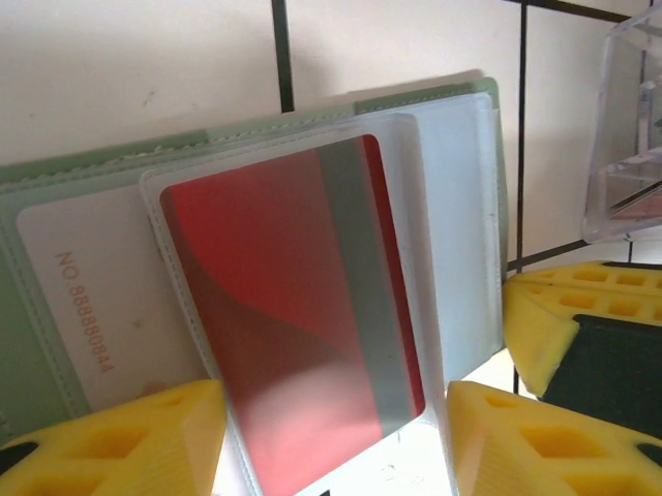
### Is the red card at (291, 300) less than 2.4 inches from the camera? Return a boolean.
False

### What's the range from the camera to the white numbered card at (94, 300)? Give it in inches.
3.4 inches.

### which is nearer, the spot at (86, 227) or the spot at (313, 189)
The spot at (86, 227).

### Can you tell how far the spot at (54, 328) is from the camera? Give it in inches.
3.3 inches.

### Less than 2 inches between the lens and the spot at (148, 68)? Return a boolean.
False

